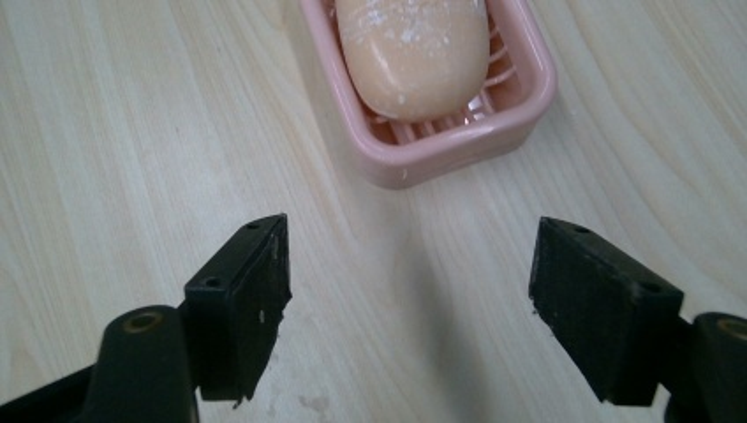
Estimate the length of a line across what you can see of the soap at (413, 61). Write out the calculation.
Physical size: about 5.6 cm
Endpoints: (346, 61), (490, 61)
Apparent size = 490 - 346 = 144 px
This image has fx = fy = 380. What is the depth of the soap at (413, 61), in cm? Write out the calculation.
Depth = focal length * physical size / apparent size = 380 * 5.6 / 144 = 14.8 cm
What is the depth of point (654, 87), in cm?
17.9
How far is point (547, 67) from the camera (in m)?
0.148
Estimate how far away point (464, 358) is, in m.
0.162
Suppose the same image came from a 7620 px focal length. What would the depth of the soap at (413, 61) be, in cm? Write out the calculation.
Depth = focal length * physical size / apparent size = 7620 * 5.6 / 144 = 296.3 cm
